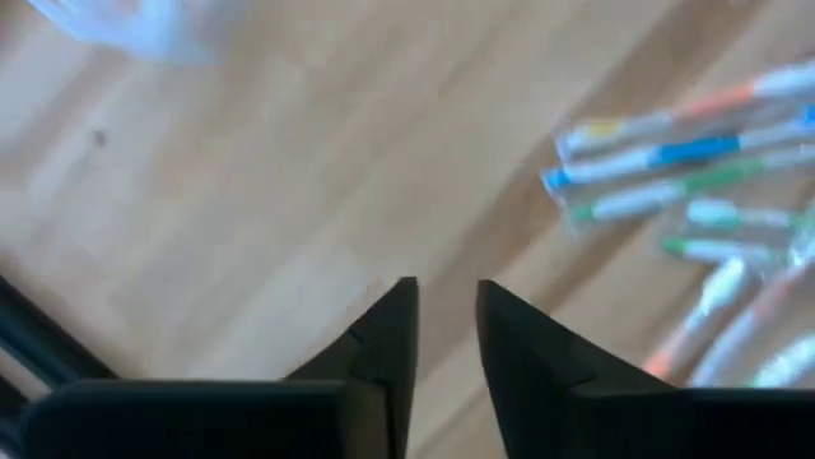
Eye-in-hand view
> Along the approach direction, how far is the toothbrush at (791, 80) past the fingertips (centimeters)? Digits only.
17.6
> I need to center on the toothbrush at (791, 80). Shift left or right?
right
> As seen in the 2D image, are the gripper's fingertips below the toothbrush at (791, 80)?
yes
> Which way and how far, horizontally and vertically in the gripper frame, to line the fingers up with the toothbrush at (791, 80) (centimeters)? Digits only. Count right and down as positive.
22.7, -5.7
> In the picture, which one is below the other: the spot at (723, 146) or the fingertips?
the fingertips
